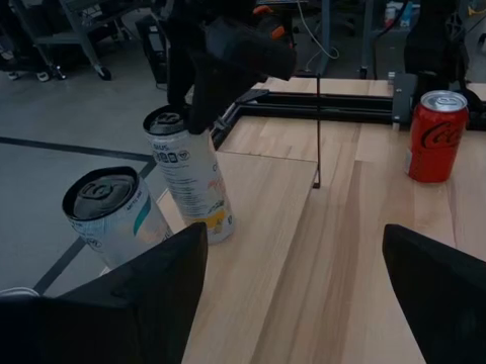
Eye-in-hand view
(1) Compute the depth of the red can in camera coordinates. [cm] No need to be exact. Format: JSON
Solution: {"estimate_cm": 41}
(2) How big is the red can along its longest side, in cm? No need to be exact. Format: JSON
Solution: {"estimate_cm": 13}
